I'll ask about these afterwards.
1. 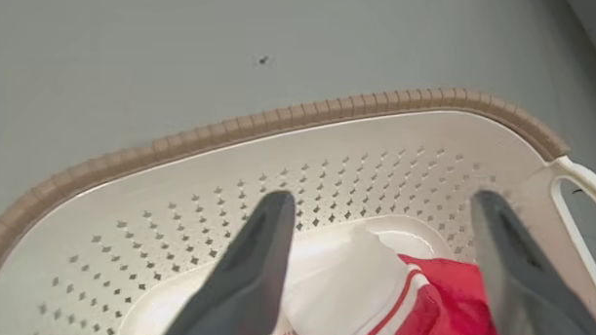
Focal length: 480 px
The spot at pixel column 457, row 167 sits 297mm from the camera.
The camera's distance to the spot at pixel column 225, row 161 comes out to 263mm.
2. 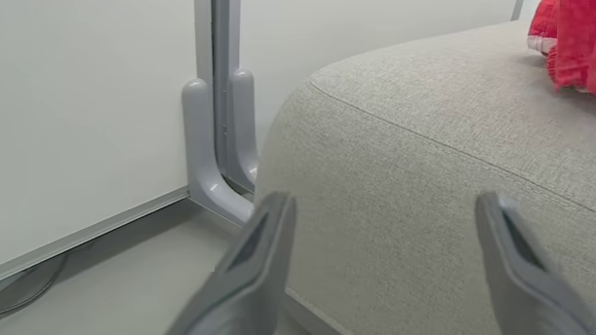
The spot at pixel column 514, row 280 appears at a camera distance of 71mm.
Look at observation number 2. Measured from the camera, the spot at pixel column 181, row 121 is 708mm away.
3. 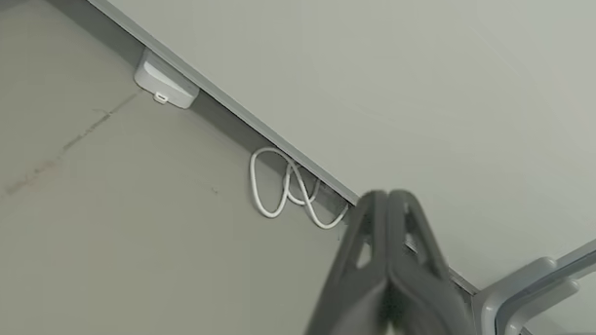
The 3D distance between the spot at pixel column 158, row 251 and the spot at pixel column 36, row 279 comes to 139mm.
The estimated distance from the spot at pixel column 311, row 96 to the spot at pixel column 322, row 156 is 112mm.
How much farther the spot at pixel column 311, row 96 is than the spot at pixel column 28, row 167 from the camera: 133mm.
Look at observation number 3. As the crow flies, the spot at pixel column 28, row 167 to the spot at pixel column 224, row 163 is 273mm.
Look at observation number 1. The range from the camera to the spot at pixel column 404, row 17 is 470mm.
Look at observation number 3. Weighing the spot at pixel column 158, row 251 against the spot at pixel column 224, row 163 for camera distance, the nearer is the spot at pixel column 158, row 251.
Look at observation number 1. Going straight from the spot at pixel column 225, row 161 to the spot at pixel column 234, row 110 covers 161mm.
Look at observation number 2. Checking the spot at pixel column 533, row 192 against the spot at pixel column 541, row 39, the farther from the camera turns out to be the spot at pixel column 541, row 39.
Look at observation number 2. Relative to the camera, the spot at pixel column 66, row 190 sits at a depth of 627mm.
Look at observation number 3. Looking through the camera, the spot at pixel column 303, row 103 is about 767mm away.
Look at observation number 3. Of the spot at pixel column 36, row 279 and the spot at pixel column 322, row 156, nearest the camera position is the spot at pixel column 36, row 279.
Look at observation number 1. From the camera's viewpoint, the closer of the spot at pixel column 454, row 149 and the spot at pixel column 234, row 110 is the spot at pixel column 454, row 149.
